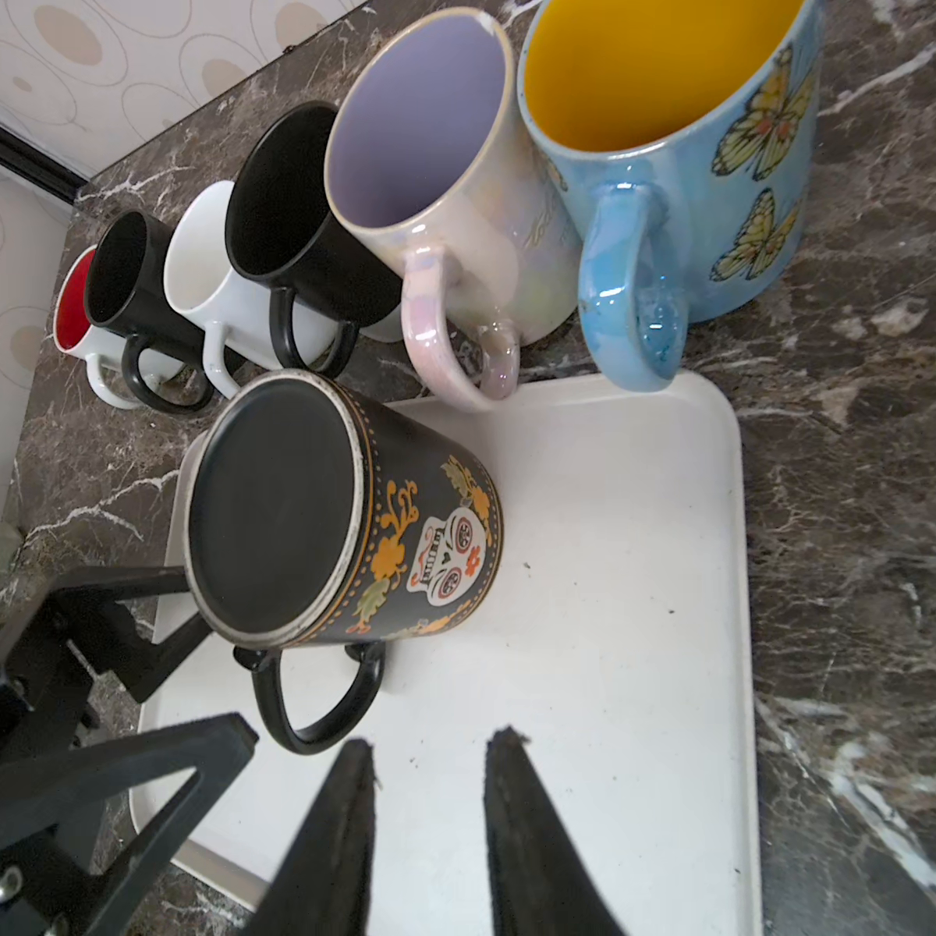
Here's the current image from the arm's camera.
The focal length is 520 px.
> Which side of the white mug near (225, 303) are the gripper jaws on in the image, right or left?
right
> The location of the black mug near (282, 235): how do I move the white mug near (225, 303) there, using the camera's left/right, up/down and forward/back? Give it in cm.
right 3.5 centimeters; up 3.6 centimeters; back 0.3 centimeters
